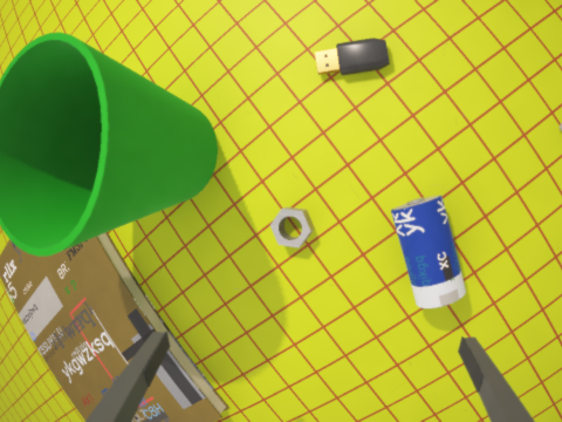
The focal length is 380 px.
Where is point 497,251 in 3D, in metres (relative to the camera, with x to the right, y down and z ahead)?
(0.112, 0.021, 0.177)

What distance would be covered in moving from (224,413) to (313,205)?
156mm

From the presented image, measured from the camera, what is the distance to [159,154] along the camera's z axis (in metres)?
0.151

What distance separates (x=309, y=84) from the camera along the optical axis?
0.654 ft

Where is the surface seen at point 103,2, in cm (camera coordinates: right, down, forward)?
(-13.7, -15.5, 23.9)

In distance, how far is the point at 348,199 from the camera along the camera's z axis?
7.82 inches

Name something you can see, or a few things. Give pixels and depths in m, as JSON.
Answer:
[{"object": "book", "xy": [101, 329], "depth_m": 0.246}, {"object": "battery", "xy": [429, 252], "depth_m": 0.164}, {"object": "USB stick", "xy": [354, 58], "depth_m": 0.182}, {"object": "nut", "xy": [282, 232], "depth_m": 0.205}, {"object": "cup", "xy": [64, 145], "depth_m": 0.182}]

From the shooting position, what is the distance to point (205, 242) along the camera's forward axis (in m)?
0.226

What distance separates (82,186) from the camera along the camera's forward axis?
0.189m

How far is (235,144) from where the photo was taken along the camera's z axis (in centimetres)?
21.5

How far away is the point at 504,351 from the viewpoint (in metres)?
0.179

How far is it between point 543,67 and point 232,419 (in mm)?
290

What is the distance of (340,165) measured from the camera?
19.8 cm

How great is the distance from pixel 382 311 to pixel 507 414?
117mm
